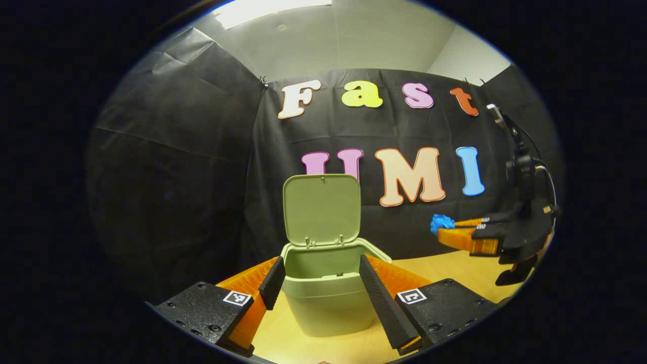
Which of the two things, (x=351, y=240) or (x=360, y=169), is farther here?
(x=360, y=169)

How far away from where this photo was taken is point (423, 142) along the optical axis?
0.67 meters

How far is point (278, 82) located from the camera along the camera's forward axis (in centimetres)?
88.2

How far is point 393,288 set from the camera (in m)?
0.08

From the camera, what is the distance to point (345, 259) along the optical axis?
39.2 centimetres

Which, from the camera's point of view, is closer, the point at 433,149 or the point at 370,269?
the point at 370,269

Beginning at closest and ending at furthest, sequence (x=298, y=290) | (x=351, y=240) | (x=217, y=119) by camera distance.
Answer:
(x=298, y=290), (x=351, y=240), (x=217, y=119)

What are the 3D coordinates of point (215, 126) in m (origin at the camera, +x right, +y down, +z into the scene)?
(-0.473, -0.291, 0.547)

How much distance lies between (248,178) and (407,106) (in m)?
0.99

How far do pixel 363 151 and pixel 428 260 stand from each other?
70.6 centimetres

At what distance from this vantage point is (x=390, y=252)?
2.306 ft

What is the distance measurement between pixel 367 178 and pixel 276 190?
1.586 feet

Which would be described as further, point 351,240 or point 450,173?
point 450,173

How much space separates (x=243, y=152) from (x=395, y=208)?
835 millimetres

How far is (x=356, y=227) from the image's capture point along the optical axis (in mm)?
397

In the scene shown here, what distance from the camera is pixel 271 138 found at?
2.839 ft

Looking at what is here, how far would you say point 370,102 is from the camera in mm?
753

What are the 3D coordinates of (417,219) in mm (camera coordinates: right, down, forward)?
(446, 186, 664)

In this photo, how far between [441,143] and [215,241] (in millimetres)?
1193

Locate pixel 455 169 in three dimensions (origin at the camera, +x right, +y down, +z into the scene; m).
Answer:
(0.658, -0.089, 0.606)

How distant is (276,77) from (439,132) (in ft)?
3.97

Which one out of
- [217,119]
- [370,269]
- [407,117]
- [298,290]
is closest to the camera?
[370,269]

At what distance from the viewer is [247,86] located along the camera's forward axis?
2.367ft
